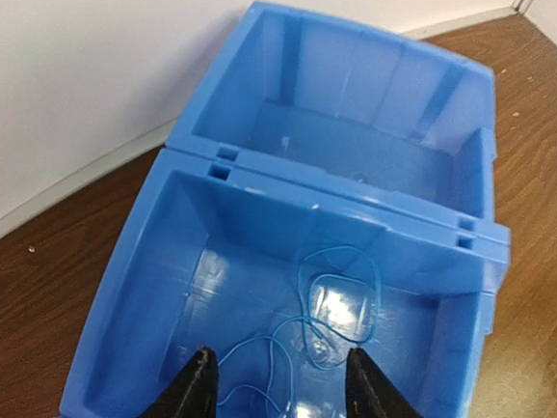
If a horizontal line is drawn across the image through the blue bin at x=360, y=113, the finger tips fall below it.
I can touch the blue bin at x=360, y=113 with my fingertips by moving 7.6 cm to the right, 3.6 cm up and 24.4 cm forward.
